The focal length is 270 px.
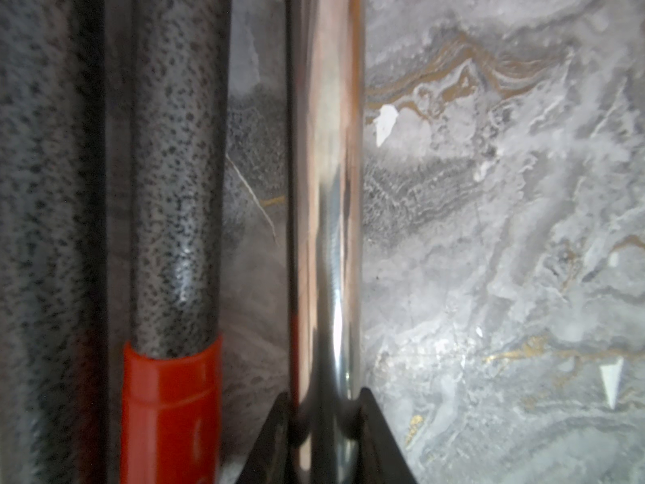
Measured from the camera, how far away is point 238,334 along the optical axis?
3.62 inches

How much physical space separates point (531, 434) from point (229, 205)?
139 mm

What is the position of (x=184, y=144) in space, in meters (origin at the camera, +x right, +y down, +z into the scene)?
(-0.031, -0.021, 0.063)

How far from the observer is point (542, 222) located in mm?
98

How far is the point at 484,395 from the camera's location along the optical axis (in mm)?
101

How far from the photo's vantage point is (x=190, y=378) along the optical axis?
0.225 feet

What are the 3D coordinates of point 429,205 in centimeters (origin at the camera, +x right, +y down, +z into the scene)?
(3.7, -1.2, 9.4)

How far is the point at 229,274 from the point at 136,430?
44mm

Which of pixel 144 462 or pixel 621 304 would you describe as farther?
pixel 621 304

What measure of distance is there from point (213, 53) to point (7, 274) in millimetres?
64

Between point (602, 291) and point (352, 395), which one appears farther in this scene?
point (602, 291)

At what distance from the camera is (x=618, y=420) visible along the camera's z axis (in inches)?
4.22

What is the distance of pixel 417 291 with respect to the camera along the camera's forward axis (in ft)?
0.32

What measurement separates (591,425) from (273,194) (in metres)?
0.15

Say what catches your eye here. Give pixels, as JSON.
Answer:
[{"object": "chrome shaft", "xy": [323, 210]}]

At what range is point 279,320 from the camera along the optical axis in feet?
0.30

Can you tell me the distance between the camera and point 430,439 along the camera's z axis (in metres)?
0.10
